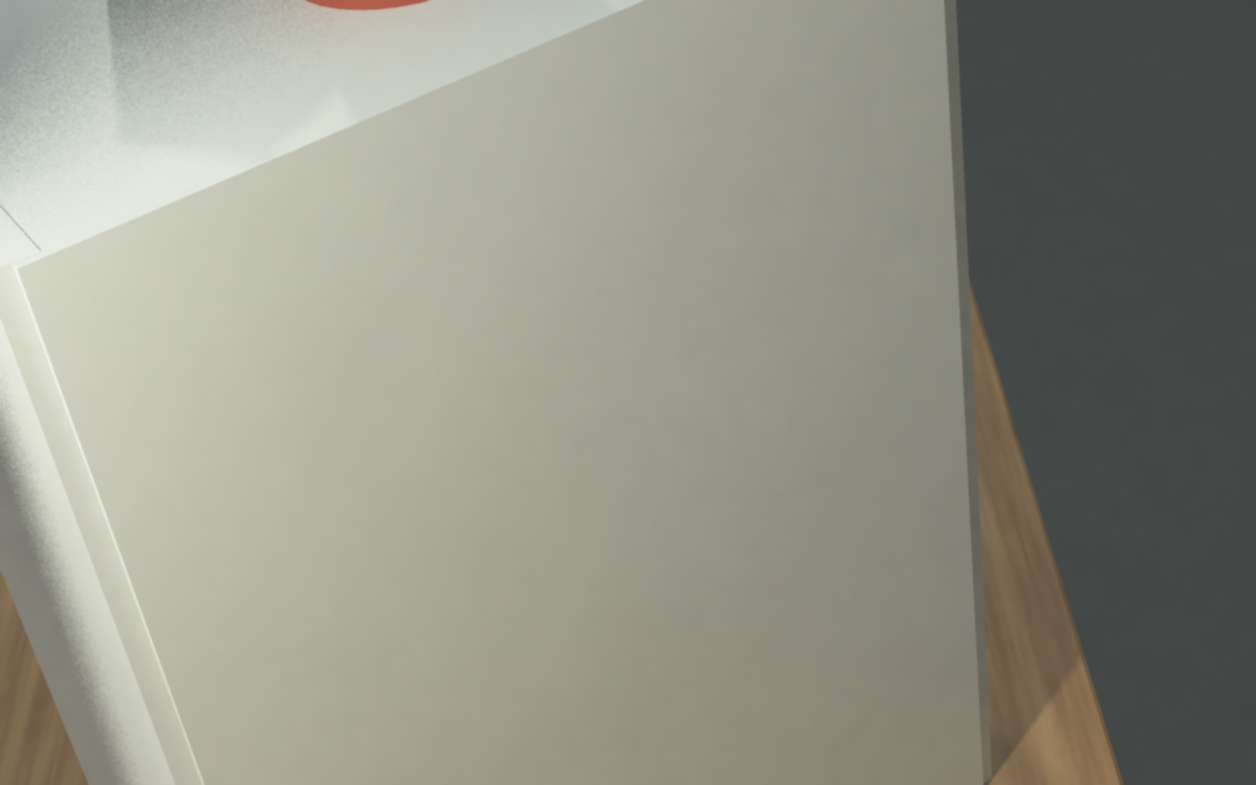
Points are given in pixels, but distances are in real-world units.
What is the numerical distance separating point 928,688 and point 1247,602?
1.201 metres

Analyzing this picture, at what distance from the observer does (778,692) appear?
2.715 feet

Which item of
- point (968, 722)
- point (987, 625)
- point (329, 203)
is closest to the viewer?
point (329, 203)

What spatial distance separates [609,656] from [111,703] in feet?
0.565

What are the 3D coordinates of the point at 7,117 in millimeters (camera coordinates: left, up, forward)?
(183, 81, 637)

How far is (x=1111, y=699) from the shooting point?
6.300ft

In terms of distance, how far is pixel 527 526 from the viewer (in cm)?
71.3

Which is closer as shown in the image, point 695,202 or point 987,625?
point 695,202

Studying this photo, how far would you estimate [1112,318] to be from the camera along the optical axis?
236.8 cm

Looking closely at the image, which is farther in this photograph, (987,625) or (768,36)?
(987,625)

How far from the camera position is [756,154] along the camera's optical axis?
2.282 feet

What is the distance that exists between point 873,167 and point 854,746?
261 millimetres

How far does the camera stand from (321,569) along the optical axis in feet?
2.205

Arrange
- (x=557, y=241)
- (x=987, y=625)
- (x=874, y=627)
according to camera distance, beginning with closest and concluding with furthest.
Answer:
(x=557, y=241) < (x=874, y=627) < (x=987, y=625)

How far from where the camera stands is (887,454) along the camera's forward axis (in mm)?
800

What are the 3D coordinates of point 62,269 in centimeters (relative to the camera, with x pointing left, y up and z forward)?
(15.0, 3.3, 57.5)

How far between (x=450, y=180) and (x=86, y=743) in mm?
343

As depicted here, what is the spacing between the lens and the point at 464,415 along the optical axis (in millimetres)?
676

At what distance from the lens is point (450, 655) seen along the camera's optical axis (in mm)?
721

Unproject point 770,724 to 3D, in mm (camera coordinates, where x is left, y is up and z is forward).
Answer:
(-55, -128, 834)

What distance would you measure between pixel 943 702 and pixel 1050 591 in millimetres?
161

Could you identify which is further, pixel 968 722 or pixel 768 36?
pixel 968 722

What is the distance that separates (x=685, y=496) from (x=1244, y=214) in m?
1.892
